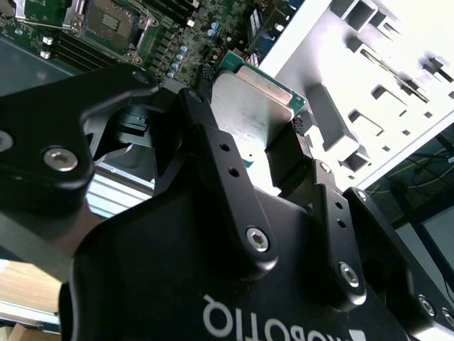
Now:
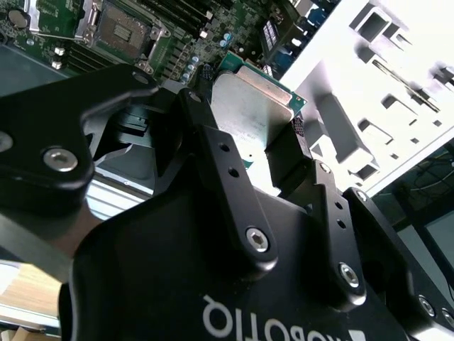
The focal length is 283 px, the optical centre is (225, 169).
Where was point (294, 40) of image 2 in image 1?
[276, 25]
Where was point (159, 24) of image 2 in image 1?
[147, 13]
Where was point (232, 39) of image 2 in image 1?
[220, 28]
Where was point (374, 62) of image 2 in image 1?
[362, 51]
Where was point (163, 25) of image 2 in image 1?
[151, 14]
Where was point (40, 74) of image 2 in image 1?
[30, 65]
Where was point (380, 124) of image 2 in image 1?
[370, 115]
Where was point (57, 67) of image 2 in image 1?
[46, 56]
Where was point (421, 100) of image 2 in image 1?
[411, 91]
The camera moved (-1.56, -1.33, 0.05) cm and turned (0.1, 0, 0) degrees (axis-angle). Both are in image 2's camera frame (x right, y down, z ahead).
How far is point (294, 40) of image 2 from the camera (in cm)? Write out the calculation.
Same point in image 1: (276, 25)
Lens distortion: small
Without the rotation = (276, 25) rotated by (-0.1, 0, 0) degrees = (276, 26)
Shift in x = 276 - 294 = -18 px
Pixels from centre = 276 - 225 = 51 px
Depth = (focal length * move right - pixels from centre * move ahead) / shift = (283 * (-1.56) - 51 * 0.05) / (-18) = (-441.48 - 2.55) / (-18) = -444.03 / (-18) = 24.7 cm
